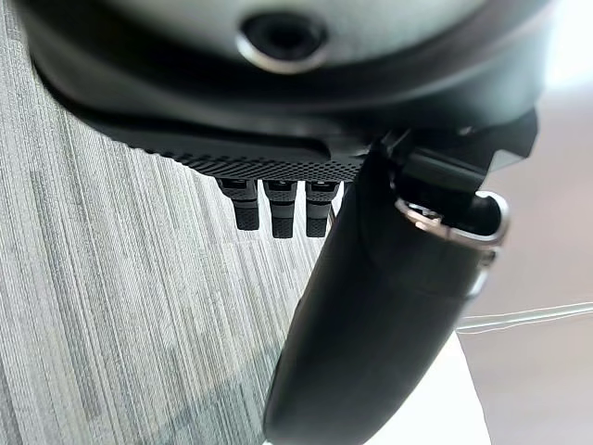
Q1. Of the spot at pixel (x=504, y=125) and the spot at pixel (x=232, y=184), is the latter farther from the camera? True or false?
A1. True

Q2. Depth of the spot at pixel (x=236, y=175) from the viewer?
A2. 9.9 cm

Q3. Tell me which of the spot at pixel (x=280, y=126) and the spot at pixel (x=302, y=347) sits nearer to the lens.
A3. The spot at pixel (x=280, y=126)

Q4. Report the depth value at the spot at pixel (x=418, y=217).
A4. 6.2 cm

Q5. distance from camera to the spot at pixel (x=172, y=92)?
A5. 5.0 cm

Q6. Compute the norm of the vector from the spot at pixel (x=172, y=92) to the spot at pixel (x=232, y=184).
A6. 7.5 cm

